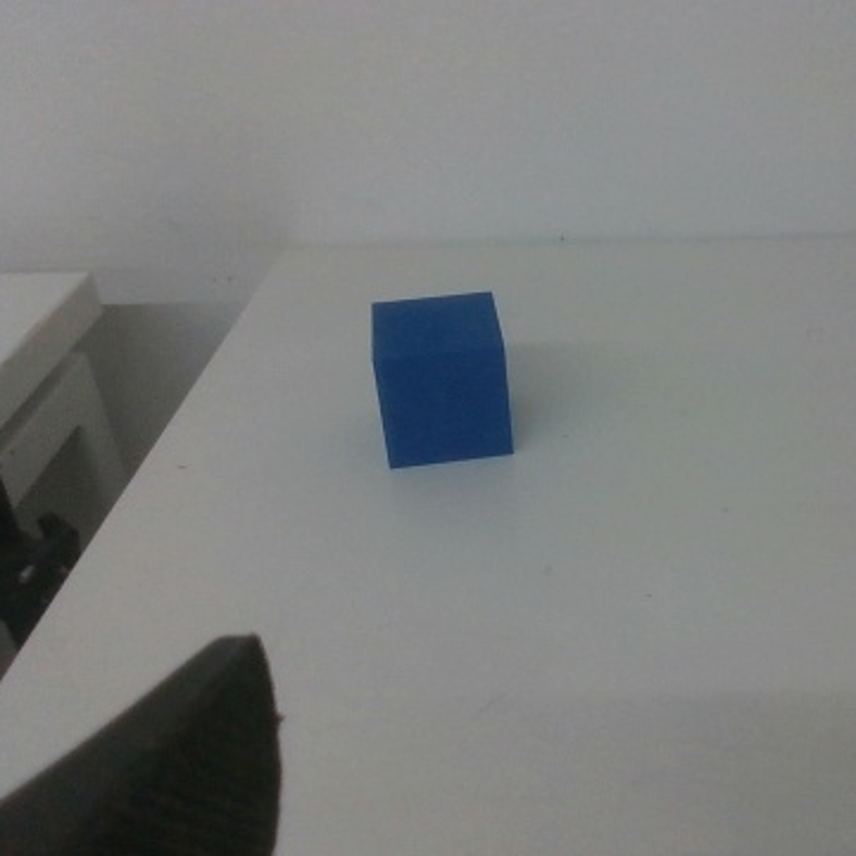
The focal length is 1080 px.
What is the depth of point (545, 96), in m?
0.607
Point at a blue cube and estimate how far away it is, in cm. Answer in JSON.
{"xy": [441, 353], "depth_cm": 42.0}
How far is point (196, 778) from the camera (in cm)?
9.8
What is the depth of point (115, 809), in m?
0.084
